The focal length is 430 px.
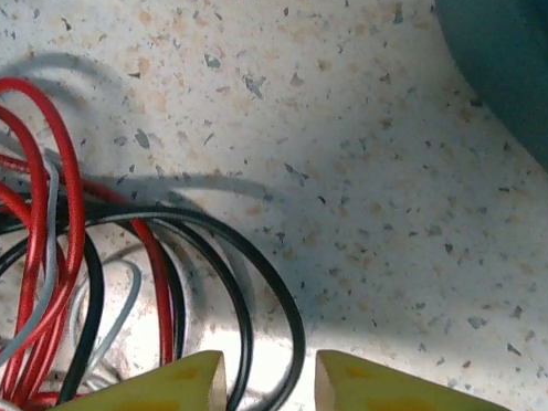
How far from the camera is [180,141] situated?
4.32 inches

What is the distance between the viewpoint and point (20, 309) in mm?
105

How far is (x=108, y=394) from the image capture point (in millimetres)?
70

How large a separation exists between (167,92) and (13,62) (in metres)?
0.042

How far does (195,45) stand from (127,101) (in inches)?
0.87

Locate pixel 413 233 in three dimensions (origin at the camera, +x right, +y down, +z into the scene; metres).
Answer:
(0.035, 0.007, 0.108)

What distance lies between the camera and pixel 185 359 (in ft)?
0.278

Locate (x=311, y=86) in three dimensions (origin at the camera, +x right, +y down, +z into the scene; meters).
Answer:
(0.009, -0.029, 0.105)

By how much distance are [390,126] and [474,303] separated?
49mm

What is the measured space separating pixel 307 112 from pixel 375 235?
3.5 centimetres

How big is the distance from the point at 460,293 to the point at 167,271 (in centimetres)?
7.5

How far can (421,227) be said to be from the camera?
0.353ft

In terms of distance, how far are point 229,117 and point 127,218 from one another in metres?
0.036

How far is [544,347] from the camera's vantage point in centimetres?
10.9

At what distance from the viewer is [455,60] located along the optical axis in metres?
0.098

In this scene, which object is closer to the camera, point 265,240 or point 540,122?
point 540,122

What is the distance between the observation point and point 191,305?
116 mm

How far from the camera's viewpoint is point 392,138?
105mm

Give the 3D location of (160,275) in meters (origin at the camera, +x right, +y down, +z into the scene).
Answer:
(-0.030, 0.018, 0.112)

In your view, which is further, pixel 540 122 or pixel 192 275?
pixel 192 275
